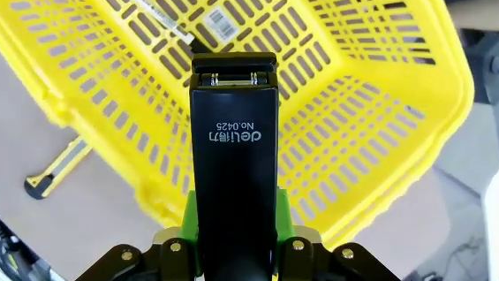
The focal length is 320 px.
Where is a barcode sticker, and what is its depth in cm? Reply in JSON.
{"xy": [223, 26], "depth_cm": 36.2}
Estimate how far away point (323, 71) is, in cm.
39.6
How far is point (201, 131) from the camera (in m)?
0.093
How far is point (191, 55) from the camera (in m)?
0.368
